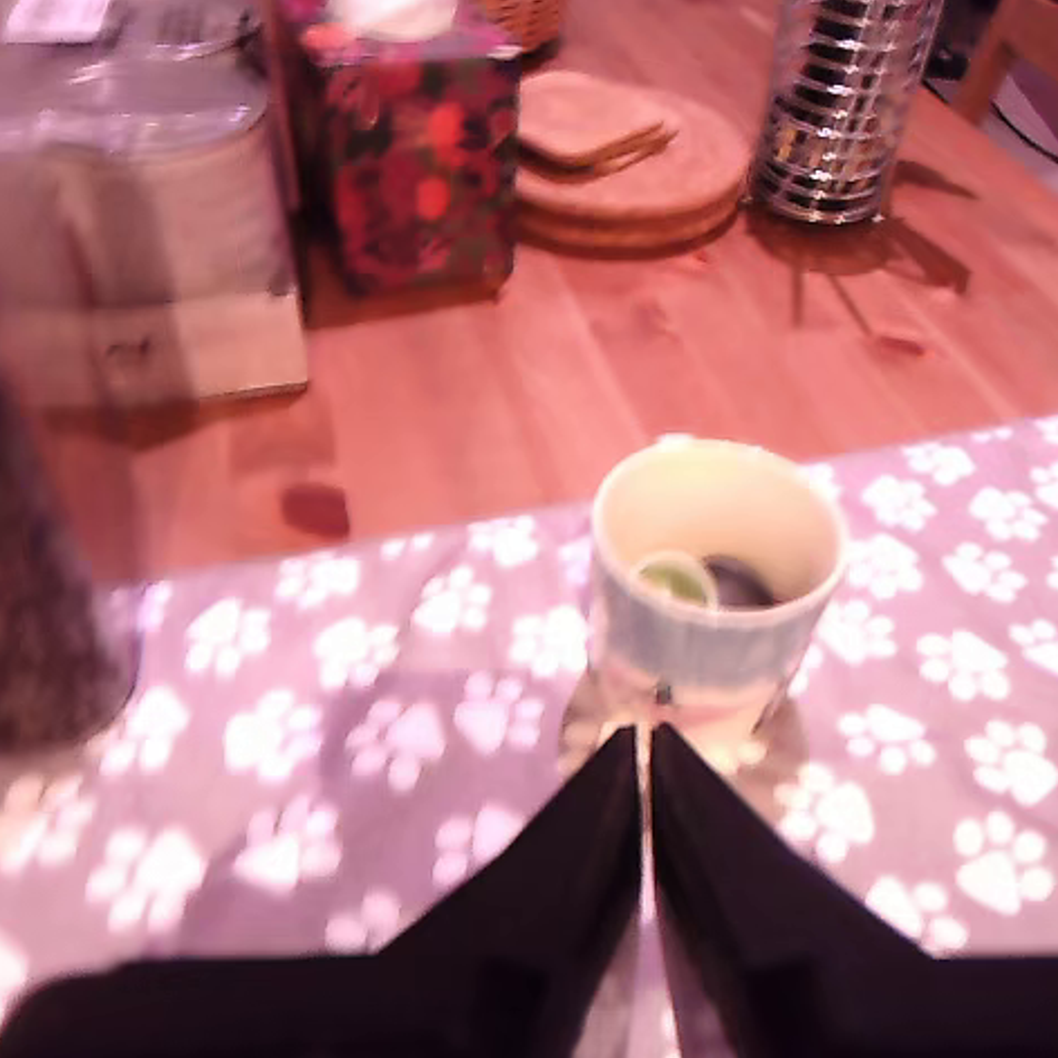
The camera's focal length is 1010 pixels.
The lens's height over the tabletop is 29.4 cm.
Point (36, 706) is 2.1 cm above the tabletop.
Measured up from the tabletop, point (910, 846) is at 0.0 cm.
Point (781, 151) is 4.5 cm above the tabletop.
